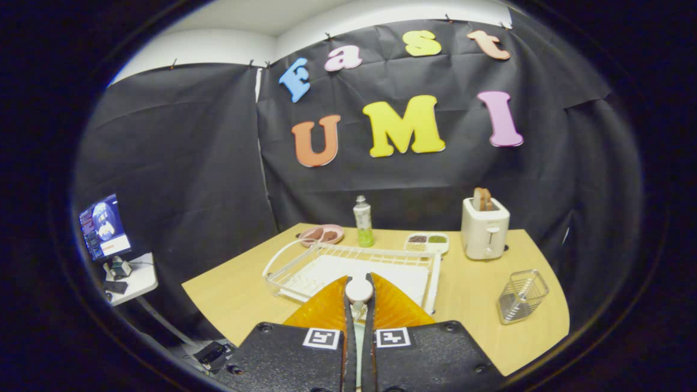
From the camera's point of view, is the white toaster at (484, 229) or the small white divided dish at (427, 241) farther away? small white divided dish
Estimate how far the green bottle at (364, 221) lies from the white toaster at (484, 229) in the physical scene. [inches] 16.1
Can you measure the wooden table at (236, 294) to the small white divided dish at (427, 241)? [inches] 26.4
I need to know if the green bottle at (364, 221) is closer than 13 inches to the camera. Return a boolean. false
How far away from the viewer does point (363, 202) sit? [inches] 26.9
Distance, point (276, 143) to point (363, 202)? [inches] 28.1
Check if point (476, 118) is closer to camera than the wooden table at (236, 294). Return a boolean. false
